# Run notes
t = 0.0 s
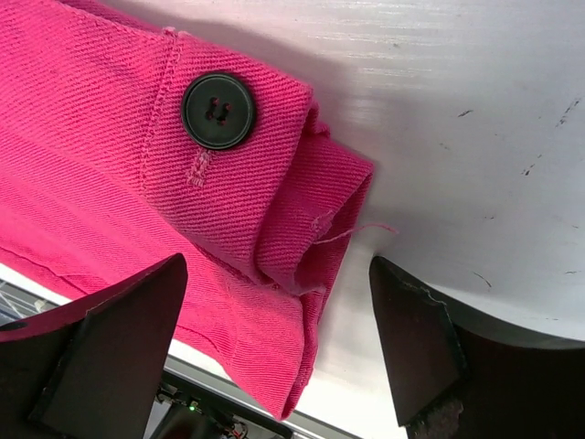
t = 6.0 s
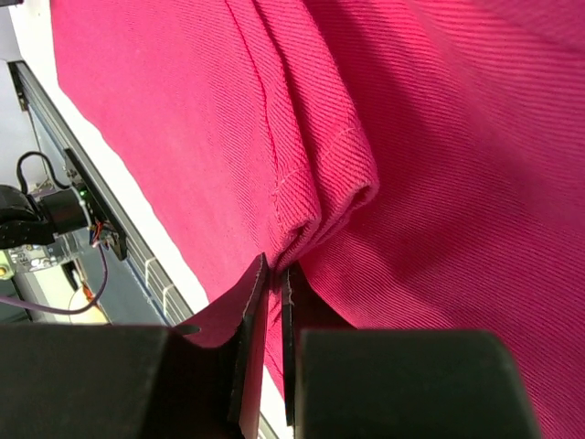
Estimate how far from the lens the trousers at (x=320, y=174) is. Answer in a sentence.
The distance between the lens and the trousers at (x=320, y=174) is 118 millimeters.
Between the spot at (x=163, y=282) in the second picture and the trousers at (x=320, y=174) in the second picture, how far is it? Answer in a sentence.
The real-world distance between the trousers at (x=320, y=174) in the second picture and the spot at (x=163, y=282) in the second picture is approximately 376 millimeters.
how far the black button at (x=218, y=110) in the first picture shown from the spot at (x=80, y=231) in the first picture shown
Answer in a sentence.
The 3D distance between the black button at (x=218, y=110) in the first picture shown and the spot at (x=80, y=231) in the first picture shown comes to 165 millimeters.
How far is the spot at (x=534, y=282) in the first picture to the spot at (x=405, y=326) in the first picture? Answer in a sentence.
The distance from the spot at (x=534, y=282) in the first picture to the spot at (x=405, y=326) in the first picture is 57 millimeters.
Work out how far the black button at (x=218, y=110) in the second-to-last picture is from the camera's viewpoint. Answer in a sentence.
The camera is separated from the black button at (x=218, y=110) in the second-to-last picture by 95 millimeters.
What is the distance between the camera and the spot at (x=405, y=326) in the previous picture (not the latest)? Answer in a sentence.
The distance from the camera to the spot at (x=405, y=326) in the previous picture (not the latest) is 106 millimeters.
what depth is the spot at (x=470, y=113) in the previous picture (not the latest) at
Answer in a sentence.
The depth of the spot at (x=470, y=113) in the previous picture (not the latest) is 100 millimeters.
